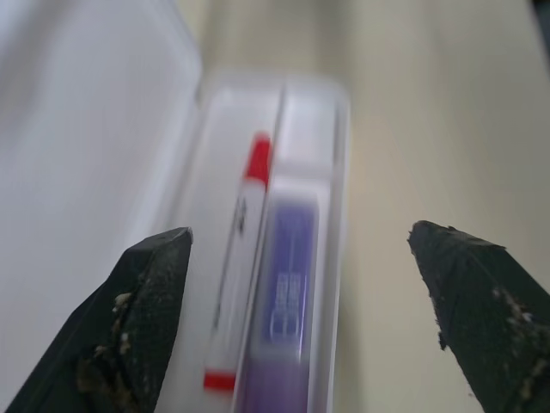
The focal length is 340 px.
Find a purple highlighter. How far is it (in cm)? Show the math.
Position in the image: (278, 360)
Edges: (254, 305), (311, 309)
Size in pixels = √((311 - 254)² + (309 - 305)²) = 57 px
Real size ≈ 2.6 cm
Distance from the camera = focal length × real size / size in pixels = 340 × 2.6 / 57 = 15.5 cm
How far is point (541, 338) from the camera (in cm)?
5.7
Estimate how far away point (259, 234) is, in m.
0.171
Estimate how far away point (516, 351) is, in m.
0.061
